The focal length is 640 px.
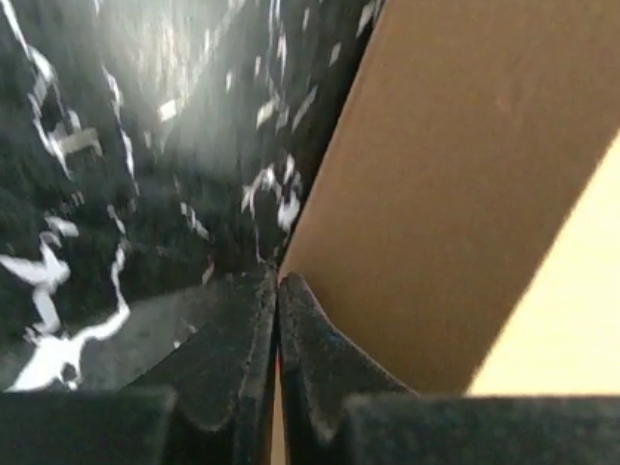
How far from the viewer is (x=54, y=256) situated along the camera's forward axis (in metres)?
0.126

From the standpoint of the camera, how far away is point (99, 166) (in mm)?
121

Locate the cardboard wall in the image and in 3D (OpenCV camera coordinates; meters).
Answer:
(500, 95), at (0.030, -0.021, 0.100)

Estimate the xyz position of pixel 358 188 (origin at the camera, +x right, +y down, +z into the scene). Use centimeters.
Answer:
(1.0, -0.9, 13.0)

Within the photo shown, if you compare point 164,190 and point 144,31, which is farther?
point 164,190

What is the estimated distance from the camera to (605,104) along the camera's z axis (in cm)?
8.6

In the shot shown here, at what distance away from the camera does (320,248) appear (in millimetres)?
140

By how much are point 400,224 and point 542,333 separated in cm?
3.0

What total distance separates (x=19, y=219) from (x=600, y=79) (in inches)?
3.96

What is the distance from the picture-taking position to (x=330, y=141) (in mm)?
143

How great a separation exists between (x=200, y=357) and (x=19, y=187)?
0.168 ft

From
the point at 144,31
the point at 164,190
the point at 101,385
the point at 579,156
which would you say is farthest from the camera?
the point at 101,385

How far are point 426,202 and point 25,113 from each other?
0.234 feet

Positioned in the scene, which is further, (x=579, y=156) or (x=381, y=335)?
(x=381, y=335)

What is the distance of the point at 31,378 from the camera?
141 mm

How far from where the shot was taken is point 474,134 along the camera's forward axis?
0.104 meters

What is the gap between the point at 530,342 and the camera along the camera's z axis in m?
0.106

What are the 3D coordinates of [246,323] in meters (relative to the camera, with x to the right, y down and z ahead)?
(-0.011, 0.015, 0.107)
